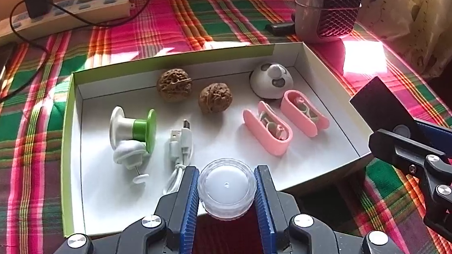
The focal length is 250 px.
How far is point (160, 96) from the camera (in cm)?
22.8
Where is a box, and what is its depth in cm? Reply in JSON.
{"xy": [100, 201], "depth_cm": 15.3}
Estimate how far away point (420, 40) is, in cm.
58.3
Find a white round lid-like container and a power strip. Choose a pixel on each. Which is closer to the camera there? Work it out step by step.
White round lid-like container: at (226, 182), depth ≈ 11.1 cm
Power strip: at (109, 5), depth ≈ 31.6 cm
Compare the depths: 11.1 < 31.6
Answer: white round lid-like container
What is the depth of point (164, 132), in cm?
20.2
